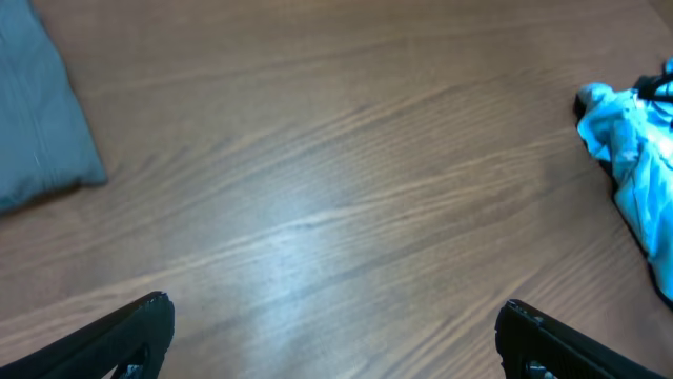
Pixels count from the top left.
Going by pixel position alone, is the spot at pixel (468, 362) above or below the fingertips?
Below

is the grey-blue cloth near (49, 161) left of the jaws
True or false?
True

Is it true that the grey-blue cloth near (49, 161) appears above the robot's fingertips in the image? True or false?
True

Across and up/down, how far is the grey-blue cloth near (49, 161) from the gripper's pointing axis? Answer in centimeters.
left: 25.7, down: 3.8

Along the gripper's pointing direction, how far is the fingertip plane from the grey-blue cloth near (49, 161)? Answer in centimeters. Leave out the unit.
21.1

